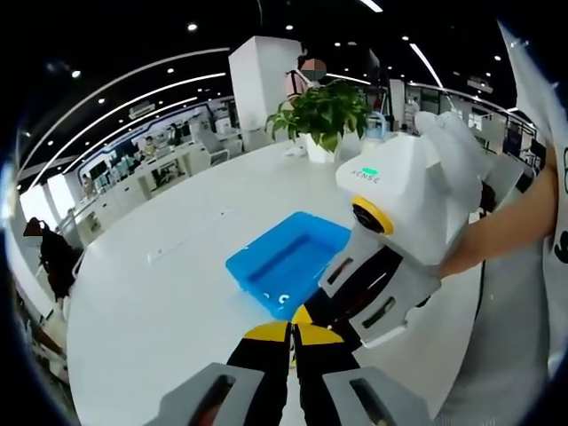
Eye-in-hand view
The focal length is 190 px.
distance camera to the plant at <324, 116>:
51.3 cm.
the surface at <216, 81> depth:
334.1 cm.
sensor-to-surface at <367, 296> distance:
12.8 cm.
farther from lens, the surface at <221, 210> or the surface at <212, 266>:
The surface at <221, 210>.
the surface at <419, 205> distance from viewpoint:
6.5 cm.
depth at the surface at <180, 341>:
21.7 cm.
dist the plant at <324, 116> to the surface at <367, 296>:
56.5 cm.
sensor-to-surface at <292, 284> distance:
28.8 cm.
